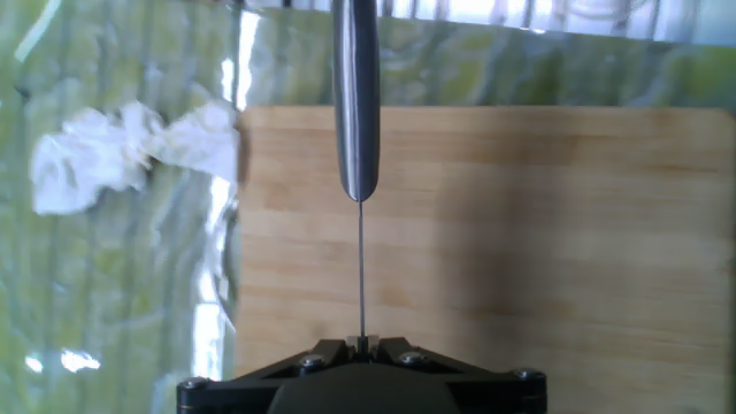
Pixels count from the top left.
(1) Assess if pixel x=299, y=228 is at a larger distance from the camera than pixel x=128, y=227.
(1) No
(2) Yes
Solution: (1) No
